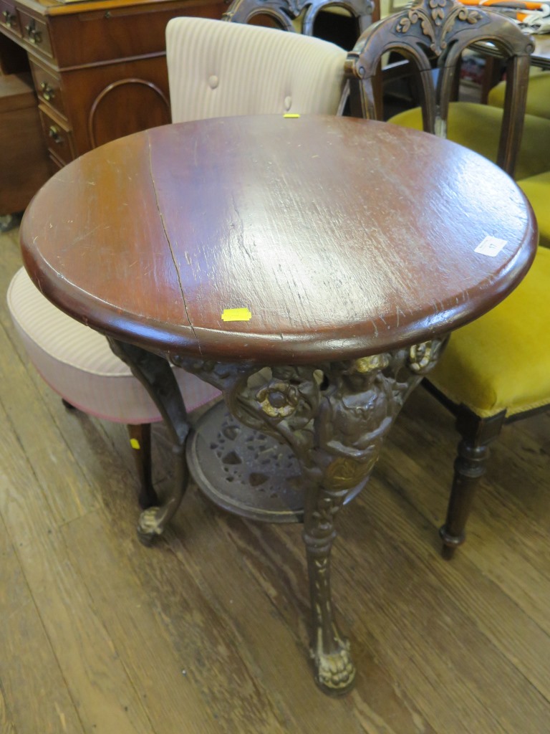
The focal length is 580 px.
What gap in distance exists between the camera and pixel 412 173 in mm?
831

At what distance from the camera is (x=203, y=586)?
3.59 ft

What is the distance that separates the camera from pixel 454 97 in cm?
257

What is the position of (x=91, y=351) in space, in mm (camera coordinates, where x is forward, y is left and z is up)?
(1007, 318, 27)

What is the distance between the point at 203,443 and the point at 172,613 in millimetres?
318

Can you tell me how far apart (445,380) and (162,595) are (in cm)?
65

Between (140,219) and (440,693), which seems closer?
(140,219)

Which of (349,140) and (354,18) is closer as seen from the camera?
(349,140)

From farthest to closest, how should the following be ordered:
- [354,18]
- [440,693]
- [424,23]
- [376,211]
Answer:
[354,18] → [424,23] → [440,693] → [376,211]

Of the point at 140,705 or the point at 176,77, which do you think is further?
the point at 176,77

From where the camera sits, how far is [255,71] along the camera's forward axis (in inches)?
45.9

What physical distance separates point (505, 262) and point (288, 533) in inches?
29.4

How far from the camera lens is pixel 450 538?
3.51 feet

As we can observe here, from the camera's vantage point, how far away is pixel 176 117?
1.30 metres

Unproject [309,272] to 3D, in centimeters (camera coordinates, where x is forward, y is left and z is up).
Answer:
(62, -4, 10)

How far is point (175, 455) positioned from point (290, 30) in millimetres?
945

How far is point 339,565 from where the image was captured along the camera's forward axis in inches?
44.1

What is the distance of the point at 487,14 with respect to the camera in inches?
46.6

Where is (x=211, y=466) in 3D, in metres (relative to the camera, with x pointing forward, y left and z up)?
(1.12, 0.12, -0.19)

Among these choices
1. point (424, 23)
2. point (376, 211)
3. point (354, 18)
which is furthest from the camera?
point (354, 18)

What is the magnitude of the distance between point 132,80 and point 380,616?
1.59 m

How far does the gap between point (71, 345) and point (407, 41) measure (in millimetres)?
870

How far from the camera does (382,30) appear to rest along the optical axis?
1.09 meters
